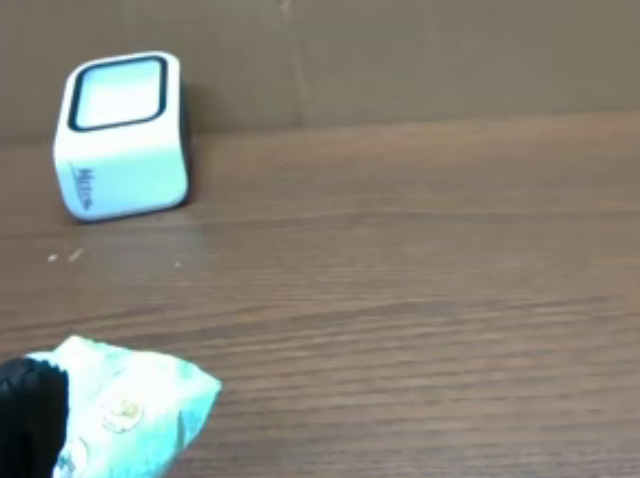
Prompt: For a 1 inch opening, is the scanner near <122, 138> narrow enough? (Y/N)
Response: N.

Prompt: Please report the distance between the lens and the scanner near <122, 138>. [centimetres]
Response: Approximately 51.4 centimetres.

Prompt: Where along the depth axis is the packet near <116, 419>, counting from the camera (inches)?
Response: Approximately 7.8 inches.

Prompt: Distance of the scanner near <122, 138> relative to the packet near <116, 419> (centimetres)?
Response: Approximately 34.8 centimetres.

